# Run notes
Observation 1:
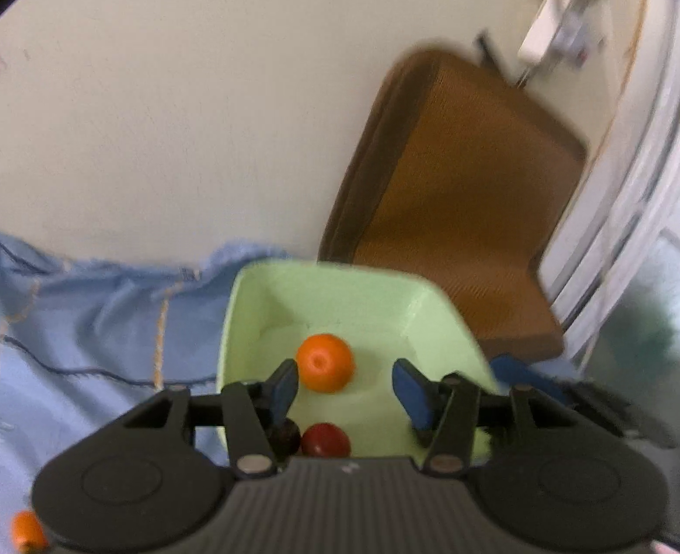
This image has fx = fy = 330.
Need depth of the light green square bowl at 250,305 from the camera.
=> 8.9 inches
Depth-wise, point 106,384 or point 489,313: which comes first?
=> point 106,384
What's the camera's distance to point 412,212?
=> 12.1 inches
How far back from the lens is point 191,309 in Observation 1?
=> 10.2 inches
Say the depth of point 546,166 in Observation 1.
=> 12.7 inches
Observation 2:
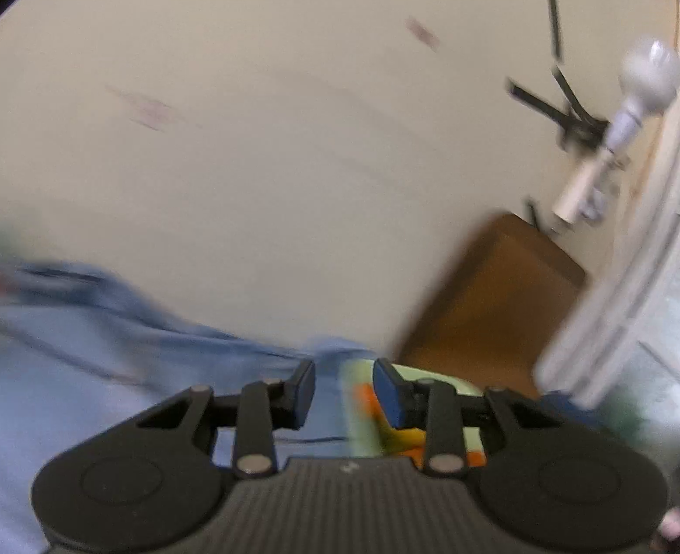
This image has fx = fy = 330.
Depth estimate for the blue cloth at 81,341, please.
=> 8.8 inches
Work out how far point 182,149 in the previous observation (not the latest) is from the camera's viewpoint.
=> 8.7 inches
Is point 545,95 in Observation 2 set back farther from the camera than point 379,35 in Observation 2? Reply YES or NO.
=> YES
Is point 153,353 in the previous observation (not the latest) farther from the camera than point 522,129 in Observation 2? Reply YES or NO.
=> NO
